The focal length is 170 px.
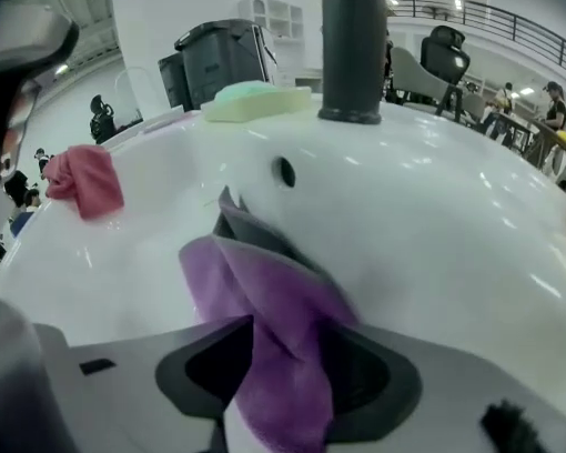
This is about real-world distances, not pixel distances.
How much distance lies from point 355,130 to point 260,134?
0.061 meters

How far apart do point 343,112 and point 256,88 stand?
0.308 ft

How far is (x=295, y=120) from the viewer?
0.107 metres

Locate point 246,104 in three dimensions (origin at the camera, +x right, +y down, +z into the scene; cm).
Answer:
(-2.9, -9.5, 11.5)

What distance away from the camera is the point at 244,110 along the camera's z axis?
116mm

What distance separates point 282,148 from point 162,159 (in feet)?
0.788

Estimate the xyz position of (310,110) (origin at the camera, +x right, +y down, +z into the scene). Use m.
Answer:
(0.022, -0.097, 0.123)

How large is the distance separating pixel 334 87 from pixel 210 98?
135.6cm

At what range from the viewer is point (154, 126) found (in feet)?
1.991

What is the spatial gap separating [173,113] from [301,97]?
2.782ft

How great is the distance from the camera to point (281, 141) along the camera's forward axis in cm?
9.4

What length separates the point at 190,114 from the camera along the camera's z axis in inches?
10.30

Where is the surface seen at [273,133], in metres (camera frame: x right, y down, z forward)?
(-0.006, -0.059, 0.099)

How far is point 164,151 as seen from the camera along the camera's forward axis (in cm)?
22.3

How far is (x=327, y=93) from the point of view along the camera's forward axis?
0.090m

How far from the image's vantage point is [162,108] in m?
1.006

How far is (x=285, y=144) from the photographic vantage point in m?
0.092

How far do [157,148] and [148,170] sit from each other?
0.037m
